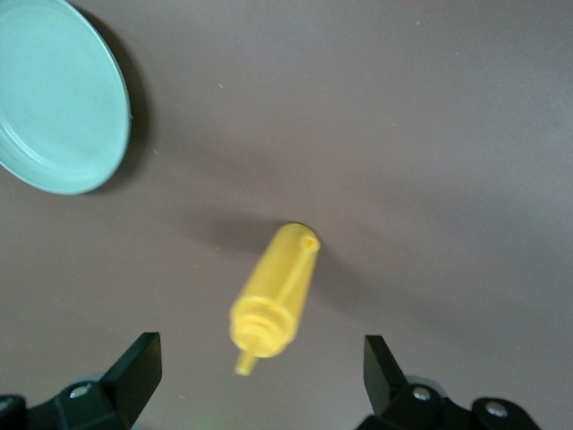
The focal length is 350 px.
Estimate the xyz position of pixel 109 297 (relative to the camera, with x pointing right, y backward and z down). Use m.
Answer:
(-0.243, -0.466, 0.110)

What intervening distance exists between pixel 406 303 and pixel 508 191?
0.498 feet

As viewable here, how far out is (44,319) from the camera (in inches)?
20.02

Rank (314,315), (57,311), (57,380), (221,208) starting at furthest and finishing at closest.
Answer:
(57,380) → (57,311) → (314,315) → (221,208)

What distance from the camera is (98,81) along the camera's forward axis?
1.133 feet

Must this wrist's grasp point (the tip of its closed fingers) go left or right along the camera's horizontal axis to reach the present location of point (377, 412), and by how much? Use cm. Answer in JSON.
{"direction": "right", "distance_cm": 4.4}

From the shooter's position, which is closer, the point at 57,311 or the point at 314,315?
the point at 314,315

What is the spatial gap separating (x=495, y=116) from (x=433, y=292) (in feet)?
0.599

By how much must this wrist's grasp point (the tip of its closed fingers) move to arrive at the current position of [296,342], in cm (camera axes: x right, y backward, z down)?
(2.1, -26.6, 9.7)

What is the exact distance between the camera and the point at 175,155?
14.38 inches

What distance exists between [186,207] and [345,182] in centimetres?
17.7

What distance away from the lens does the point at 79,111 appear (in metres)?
0.363

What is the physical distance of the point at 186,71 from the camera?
0.329 meters

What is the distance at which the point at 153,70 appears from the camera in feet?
1.100

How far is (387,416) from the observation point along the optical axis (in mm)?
93

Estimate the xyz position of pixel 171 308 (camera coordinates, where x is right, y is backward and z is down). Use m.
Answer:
(-0.153, -0.451, 0.120)

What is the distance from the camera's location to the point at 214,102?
0.335 meters

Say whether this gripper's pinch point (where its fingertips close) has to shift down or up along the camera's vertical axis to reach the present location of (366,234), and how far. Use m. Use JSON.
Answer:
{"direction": "up", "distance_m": 0.041}

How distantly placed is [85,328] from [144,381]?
44.9 cm

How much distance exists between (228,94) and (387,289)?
0.851 feet

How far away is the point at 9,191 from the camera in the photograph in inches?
16.96

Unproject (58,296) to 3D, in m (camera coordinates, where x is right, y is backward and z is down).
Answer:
(-0.325, -0.484, 0.112)

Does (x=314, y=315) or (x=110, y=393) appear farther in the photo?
(x=314, y=315)

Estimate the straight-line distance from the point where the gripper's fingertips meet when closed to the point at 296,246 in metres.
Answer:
0.163

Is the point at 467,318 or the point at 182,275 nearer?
the point at 467,318

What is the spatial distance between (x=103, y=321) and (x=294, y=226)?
32.6 cm

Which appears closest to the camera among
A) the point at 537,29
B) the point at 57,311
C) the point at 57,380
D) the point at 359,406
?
the point at 537,29
